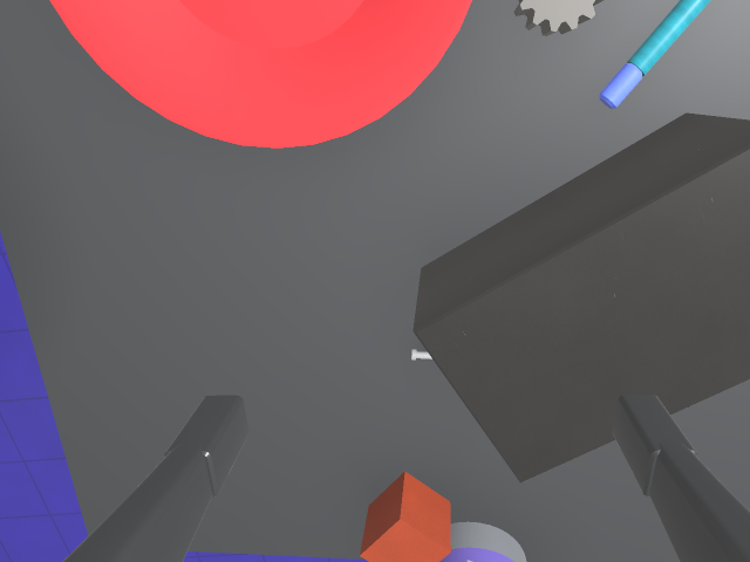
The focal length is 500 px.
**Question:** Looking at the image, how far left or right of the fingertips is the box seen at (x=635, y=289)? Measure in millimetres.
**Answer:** right: 58

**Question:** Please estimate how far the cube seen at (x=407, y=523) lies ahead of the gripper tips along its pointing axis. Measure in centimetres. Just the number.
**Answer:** 6.9

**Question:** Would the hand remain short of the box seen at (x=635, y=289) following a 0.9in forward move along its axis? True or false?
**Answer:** True

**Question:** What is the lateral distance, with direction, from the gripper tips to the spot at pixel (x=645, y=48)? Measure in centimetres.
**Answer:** right: 7.1

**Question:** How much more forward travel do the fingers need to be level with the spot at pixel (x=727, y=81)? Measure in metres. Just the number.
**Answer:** 0.098

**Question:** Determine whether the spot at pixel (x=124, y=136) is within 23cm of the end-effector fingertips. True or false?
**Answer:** True

